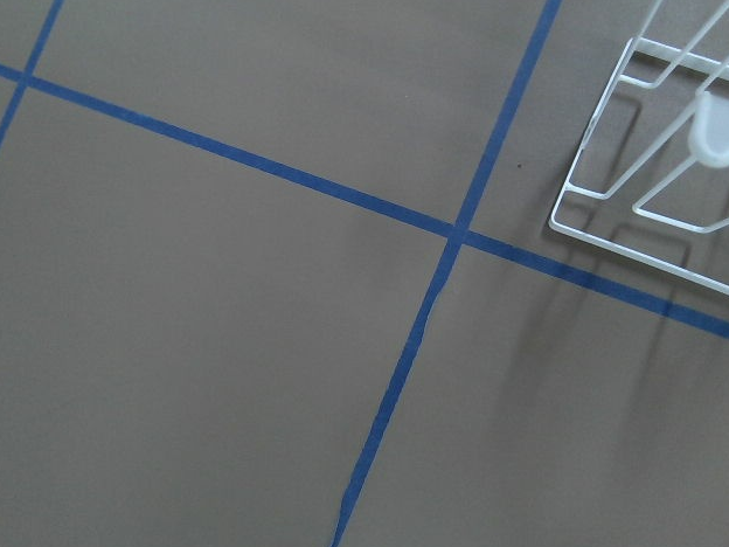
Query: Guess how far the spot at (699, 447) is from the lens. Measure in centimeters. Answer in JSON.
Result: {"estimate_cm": 31.5}
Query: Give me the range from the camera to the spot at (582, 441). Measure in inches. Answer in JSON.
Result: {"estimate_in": 13.0}
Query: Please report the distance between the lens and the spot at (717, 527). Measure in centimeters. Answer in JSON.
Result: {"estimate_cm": 30.8}
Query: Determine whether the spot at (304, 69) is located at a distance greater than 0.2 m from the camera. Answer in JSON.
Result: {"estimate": true}
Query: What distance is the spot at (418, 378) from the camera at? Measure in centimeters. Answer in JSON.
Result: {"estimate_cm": 35.6}
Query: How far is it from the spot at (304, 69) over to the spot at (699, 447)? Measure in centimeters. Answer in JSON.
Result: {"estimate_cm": 36.2}
